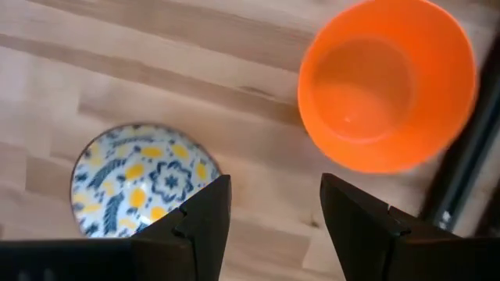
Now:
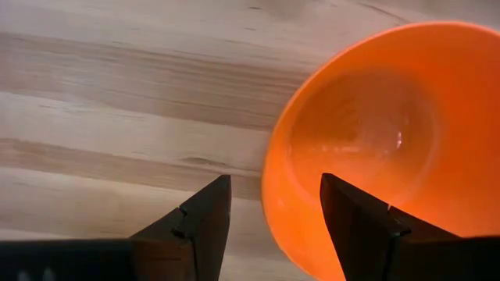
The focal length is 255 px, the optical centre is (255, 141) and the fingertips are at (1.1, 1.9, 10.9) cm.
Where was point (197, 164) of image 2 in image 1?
[252, 91]
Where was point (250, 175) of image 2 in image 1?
[289, 104]
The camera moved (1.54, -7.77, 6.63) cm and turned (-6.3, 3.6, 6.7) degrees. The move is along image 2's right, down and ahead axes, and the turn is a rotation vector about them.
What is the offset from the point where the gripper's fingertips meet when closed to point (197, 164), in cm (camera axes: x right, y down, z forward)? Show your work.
In image 1: (252, 91)
Lens distortion: small
With the camera's turn undone = (252, 91) rotated by (6.3, -3.6, -6.7) degrees = (228, 63)
Disparity in y = 63 - 164 = -101 px
Pixels from centre = 63 - 141 = -78 px
Depth = (focal length × move down - pixels from centre × move ahead) / disparity = (255 × (-7.77) - (-78) × 6.63) / (-101) = (-1981.35 - (-517.14)) / (-101) = -1464.21 / (-101) = 14.5 cm
Right of the camera = (x - centre x) × depth / focal length = (197 - 255) × 14.5 / 255 = -3.3 cm
Down from the camera = (y - centre y) × depth / focal length = (164 - 141) × 14.5 / 255 = 1.3 cm
From the fingertips = (right, down, depth) - fingertips = (-3.3, 1.3, 14.5) - (1.1, 1.9, 10.9) = (-4.4, -0.6, 3.6) cm
Between the fingers? no
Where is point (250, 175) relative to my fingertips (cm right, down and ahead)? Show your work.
In image 1: (289, 104)
Lens distortion: small
With the camera's turn undone = (289, 104) rotated by (6.3, -3.6, -6.7) degrees = (267, 72)
Disparity in y = 72 - 175 = -103 px
Pixels from centre = 72 - 141 = -69 px
Depth = (focal length × move down - pixels from centre × move ahead) / disparity = (255 × (-7.77) - (-69) × 6.63) / (-103) = (-1981.35 - (-457.47)) / (-103) = -1523.88 / (-103) = 14.8 cm
Right of the camera = (x - centre x) × depth / focal length = (250 - 255) × 14.8 / 255 = -0.3 cm
Down from the camera = (y - centre y) × depth / focal length = (175 - 141) × 14.8 / 255 = 2.0 cm
From the fingertips = (right, down, depth) - fingertips = (-0.3, 2.0, 14.8) - (1.1, 1.9, 10.9) = (-1.4, 0.1, 3.9) cm
Between the fingers? no
